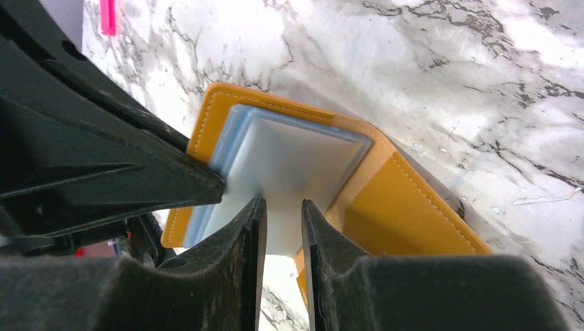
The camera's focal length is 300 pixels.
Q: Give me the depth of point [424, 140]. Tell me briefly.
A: The range from the camera to point [424, 140] is 13.3 cm.
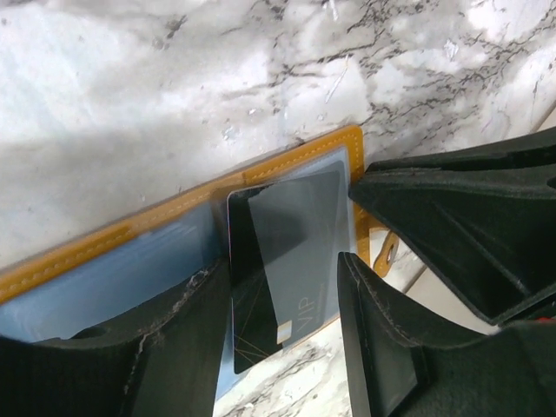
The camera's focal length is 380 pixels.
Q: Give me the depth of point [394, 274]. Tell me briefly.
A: The range from the camera to point [394, 274] is 23.0 cm.
